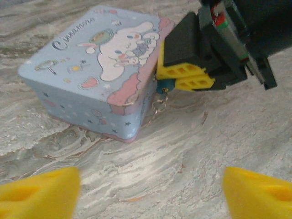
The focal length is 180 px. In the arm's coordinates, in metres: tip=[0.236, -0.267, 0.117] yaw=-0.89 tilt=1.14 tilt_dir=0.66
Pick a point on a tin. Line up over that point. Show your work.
Tin: pixel (91, 68)
Where the gripper would land: (146, 213)
Error right in the image ≈ -0.060 m
Error up in the image ≈ 0.118 m
Image right, in the arm's axes = (cos(yaw), sin(yaw)) = (cos(-0.89), sin(-0.89)) = (0.629, -0.777)
Image up, in the arm's axes = (-sin(yaw), cos(yaw)) = (0.777, 0.629)
Move = error right · image right + error up · image up = -0.060 · (0.629, -0.777) + 0.118 · (0.777, 0.629) = (0.054, 0.121) m
Target = tip + move = (0.236, -0.267) + (0.054, 0.121) = (0.290, -0.146) m
Length of the move = √(0.054² + 0.121²) = 0.133 m
Lined up before the move (within 0.02 m)? 0.133 ≥ 0.02, so no
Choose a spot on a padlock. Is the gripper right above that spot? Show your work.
Padlock: pixel (165, 85)
Where the gripper would land: (146, 213)
Error right in the image ≈ 0.017 m
Error up in the image ≈ 0.110 m
Image right, in the arm's axes = (cos(yaw), sin(yaw)) = (cos(-0.89), sin(-0.89)) = (0.629, -0.777)
Image up, in the arm's axes = (-sin(yaw), cos(yaw)) = (0.777, 0.629)
Move = error right · image right + error up · image up = 0.017 · (0.629, -0.777) + 0.110 · (0.777, 0.629) = (0.096, 0.056) m
Target = tip + move = (0.236, -0.267) + (0.096, 0.056) = (0.332, -0.211) m
Length of the move = √(0.096² + 0.056²) = 0.111 m
Lined up (within 0.02 m)? 0.111 ≥ 0.02, so no
